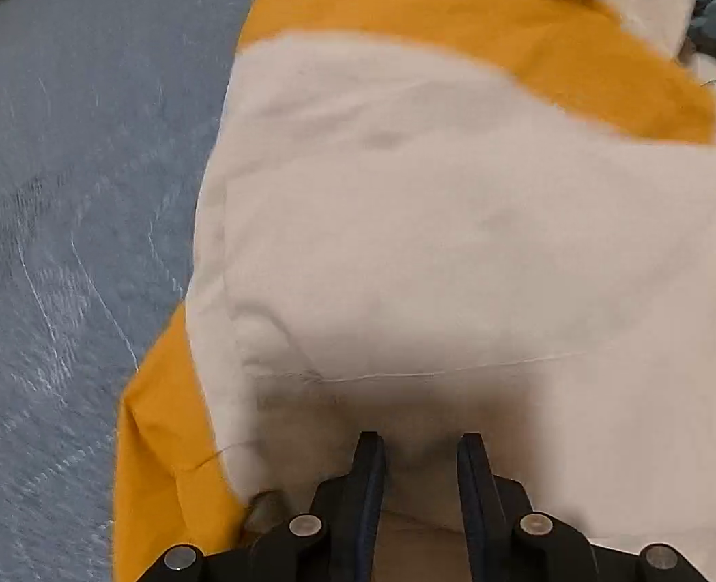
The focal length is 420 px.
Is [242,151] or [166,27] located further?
[166,27]

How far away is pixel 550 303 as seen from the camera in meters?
0.132

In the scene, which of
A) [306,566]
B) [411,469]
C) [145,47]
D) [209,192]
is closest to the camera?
[306,566]

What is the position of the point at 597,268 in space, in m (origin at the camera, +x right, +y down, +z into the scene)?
(0.085, -0.010, 0.133)

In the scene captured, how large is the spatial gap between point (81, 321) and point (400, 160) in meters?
0.159

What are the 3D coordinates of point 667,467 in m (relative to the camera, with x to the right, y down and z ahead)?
(0.115, 0.065, 0.115)

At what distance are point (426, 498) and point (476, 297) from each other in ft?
0.220

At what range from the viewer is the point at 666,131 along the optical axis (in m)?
0.156

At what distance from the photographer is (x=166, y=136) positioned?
20.1cm

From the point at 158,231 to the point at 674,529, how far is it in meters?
0.256

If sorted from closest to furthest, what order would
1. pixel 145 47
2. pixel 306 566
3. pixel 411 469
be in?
1. pixel 306 566
2. pixel 411 469
3. pixel 145 47

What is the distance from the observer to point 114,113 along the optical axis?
21.4 cm

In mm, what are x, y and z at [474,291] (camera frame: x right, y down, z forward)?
(38, 0, 134)

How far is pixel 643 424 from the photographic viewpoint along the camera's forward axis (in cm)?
12.0

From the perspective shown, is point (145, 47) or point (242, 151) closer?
point (242, 151)

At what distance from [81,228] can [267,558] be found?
194mm

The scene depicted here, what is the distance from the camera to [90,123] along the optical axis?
21.5cm

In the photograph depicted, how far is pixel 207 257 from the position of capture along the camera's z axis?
14.5 centimetres

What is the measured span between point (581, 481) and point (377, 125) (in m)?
0.150

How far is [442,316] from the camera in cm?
13.2

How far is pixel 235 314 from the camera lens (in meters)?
0.138

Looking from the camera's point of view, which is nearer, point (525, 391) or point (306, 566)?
point (306, 566)

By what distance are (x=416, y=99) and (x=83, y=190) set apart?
0.182 meters
